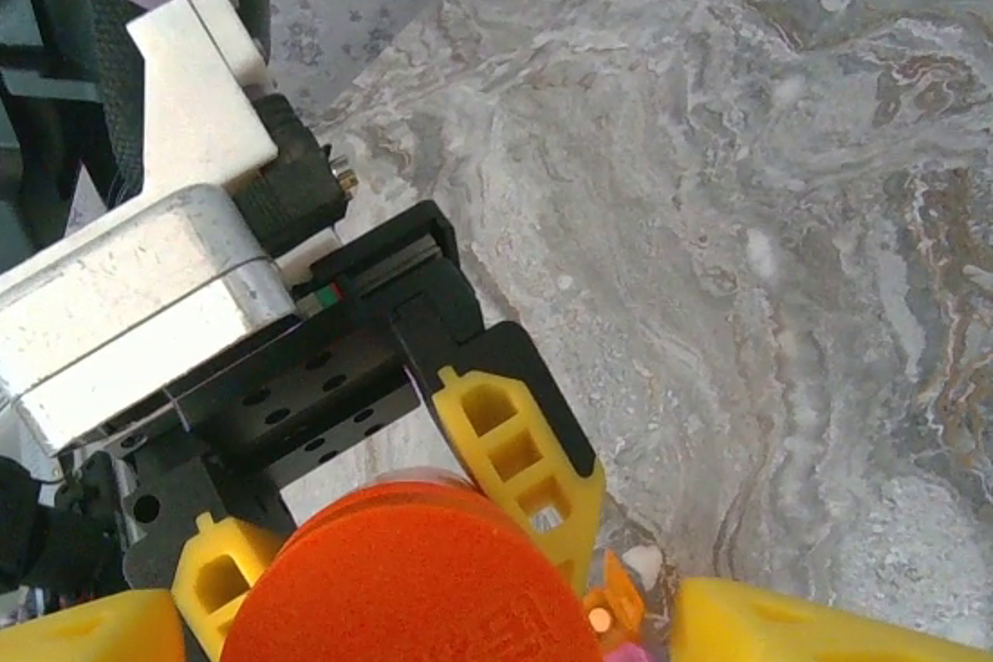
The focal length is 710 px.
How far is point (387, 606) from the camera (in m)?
0.088
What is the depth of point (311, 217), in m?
0.112
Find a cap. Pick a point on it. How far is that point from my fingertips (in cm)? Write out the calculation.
Where the fingertips would meet: at (425, 617), depth ≈ 9.3 cm
Cap: at (416, 648), depth ≈ 8.7 cm
Ahead = object depth - fingertip depth = 8.7 - 9.3 = -0.6 cm
Right of the fingertips ≈ -0.1 cm
Down from the fingertips ≈ 0.2 cm
Total distance = sqrt(ahead^2 + right^2 + down^2) = sqrt((-0.6)^2 + (-0.1)^2 + 0.2^2) = 0.6 cm
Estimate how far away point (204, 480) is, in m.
0.154
